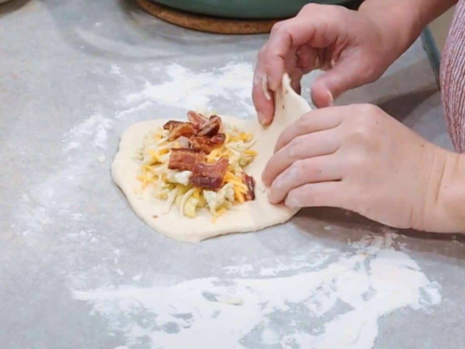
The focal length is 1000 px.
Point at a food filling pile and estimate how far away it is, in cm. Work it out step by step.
Pixel: (197, 165)
Opposite edges: (137, 157), (253, 179)
Span in pixels = sqrt((253 - 137)^2 + (179 - 157)^2) = 118 px
Physical span: about 9.8 cm
Depth = focal length * physical span / span in pixels = 1000 * 9.8 / 118 = 83.1 cm
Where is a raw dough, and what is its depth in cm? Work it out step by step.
Pixel: (204, 218)
Opposite edges: (132, 207), (309, 109)
Span in pixels = sqrt((309 - 132)^2 + (207 - 109)^2) = 202 px
Physical span: about 16.5 cm
Depth = focal length * physical span / span in pixels = 1000 * 16.5 / 202 = 81.7 cm
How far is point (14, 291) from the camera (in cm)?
74.5
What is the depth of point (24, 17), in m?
1.054
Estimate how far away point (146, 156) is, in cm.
84.1
